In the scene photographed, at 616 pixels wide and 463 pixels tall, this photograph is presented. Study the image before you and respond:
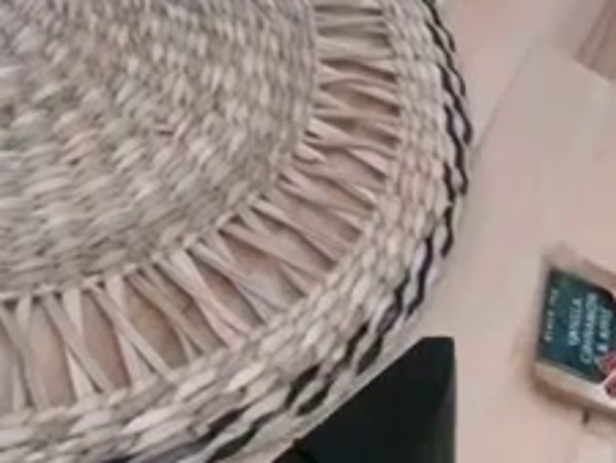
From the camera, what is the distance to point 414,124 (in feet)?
1.112

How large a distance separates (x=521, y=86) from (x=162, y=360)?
0.670 feet

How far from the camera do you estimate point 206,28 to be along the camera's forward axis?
0.336 m

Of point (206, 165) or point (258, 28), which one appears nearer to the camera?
point (206, 165)

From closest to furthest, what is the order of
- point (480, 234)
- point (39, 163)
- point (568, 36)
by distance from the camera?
point (39, 163) < point (480, 234) < point (568, 36)

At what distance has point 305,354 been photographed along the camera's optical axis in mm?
272

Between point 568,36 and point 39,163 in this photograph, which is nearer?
point 39,163

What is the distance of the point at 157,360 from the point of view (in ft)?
0.851

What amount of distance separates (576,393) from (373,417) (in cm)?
23.1

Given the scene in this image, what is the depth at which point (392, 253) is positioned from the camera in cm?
30.2

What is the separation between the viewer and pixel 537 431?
0.282 meters

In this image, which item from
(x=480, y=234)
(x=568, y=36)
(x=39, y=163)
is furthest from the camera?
(x=568, y=36)

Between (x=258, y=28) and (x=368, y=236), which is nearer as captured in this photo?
(x=368, y=236)

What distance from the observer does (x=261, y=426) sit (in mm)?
255

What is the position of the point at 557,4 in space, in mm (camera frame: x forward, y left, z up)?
(423, -123, 112)

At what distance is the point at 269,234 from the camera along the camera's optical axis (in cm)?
29.4

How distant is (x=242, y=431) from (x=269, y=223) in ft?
0.239

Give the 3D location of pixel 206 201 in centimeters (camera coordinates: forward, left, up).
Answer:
(29.4, 3.1, 1.0)

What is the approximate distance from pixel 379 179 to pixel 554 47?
0.138 metres

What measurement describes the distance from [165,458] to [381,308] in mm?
83

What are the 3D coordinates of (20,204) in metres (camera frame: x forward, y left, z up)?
(0.276, 0.082, 0.008)

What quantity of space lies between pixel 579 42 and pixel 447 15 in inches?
2.75

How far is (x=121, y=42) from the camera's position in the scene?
12.63 inches
